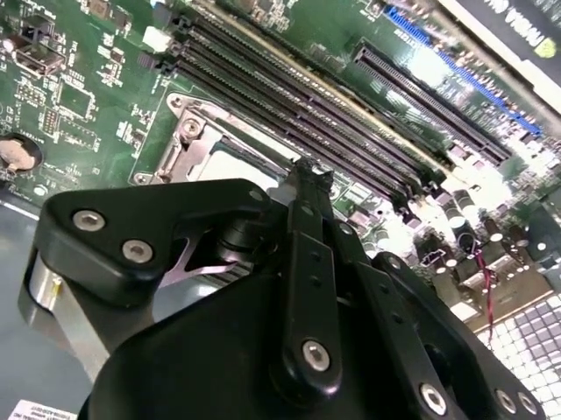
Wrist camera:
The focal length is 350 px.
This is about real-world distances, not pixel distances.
<question>How much distance lies between point x=46, y=308 and point x=337, y=364, point to point? Tell me briefly.</question>
<answer>~65 millimetres</answer>
<question>Estimate the camera's range to point x=24, y=233. Answer in a sentence.</question>
<answer>I'd say 211 millimetres.</answer>
<question>Compare point x=46, y=308 with point x=280, y=17: which one is closer to the camera? Answer in a sentence.</question>
<answer>I'd say point x=46, y=308.</answer>
<question>quick check: point x=127, y=45 or point x=337, y=364 closer to cam? Answer in a sentence.</question>
<answer>That would be point x=337, y=364.</answer>
